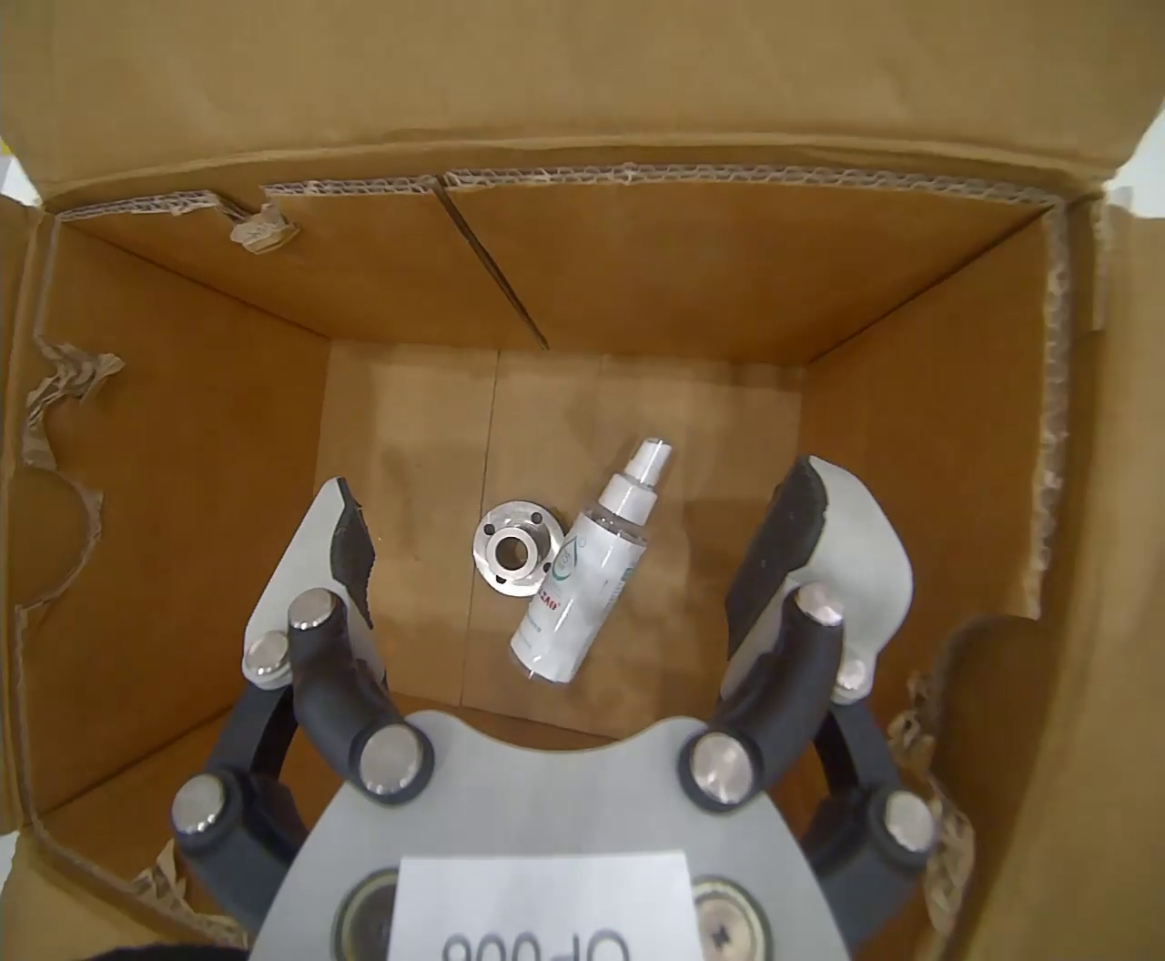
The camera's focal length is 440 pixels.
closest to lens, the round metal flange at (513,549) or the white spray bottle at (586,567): The white spray bottle
